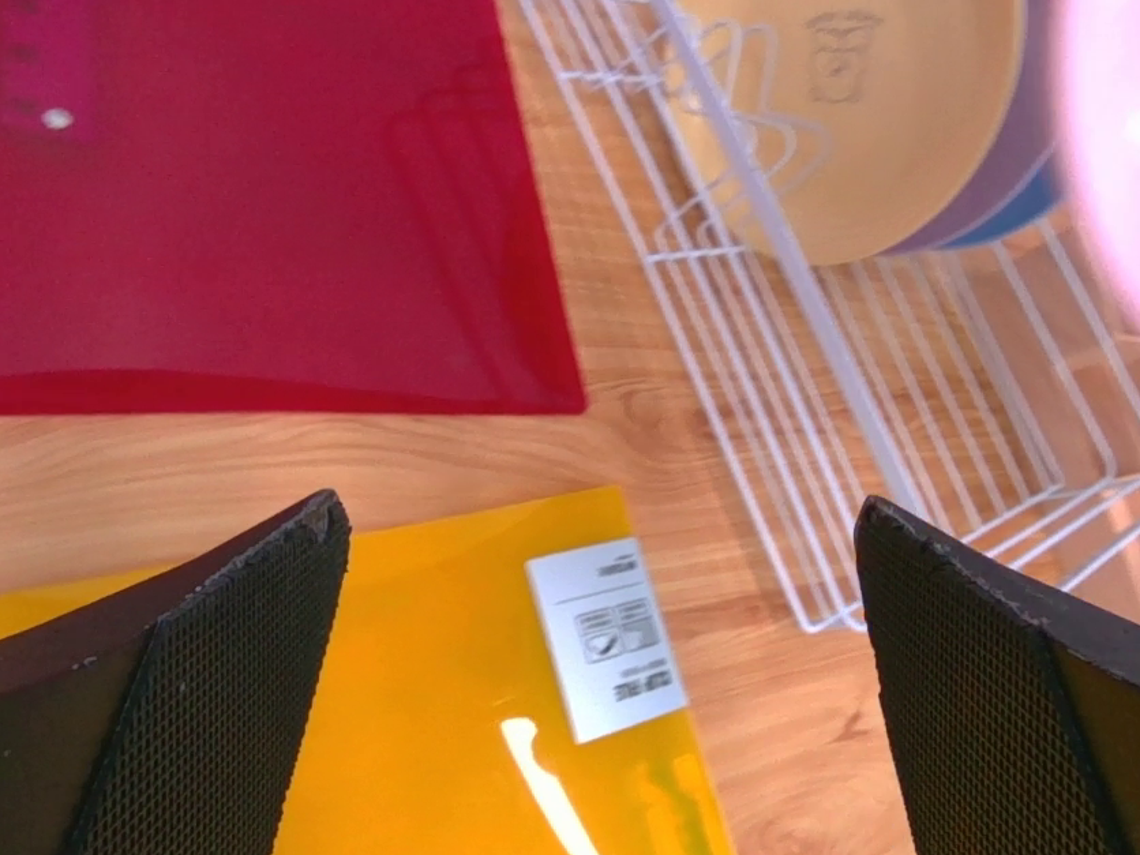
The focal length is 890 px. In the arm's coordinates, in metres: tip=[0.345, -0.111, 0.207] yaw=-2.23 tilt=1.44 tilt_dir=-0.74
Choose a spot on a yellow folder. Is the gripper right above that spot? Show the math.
Yellow folder: at (453, 795)
Spot straight below the gripper: (296, 719)
Offset right in the image ≈ 0.058 m
Offset up in the image ≈ -0.019 m
Image right, in the arm's axes = (cos(yaw), sin(yaw)) = (cos(-2.23), sin(-2.23)) = (-0.612, -0.790)
Image up, in the arm's axes = (-sin(yaw), cos(yaw)) = (0.790, -0.612)
Move = offset right × image right + offset up × image up = 0.058 × (-0.612, -0.790) + (-0.019) × (0.790, -0.612) = (-0.051, -0.034) m
Target = tip + move = (0.345, -0.111) + (-0.051, -0.034) = (0.294, -0.145) m
Length of the move = √((-0.051)² + (-0.034)²) = 0.061 m
Lined up (within 0.02 m)? 0.061 ≥ 0.02, so no
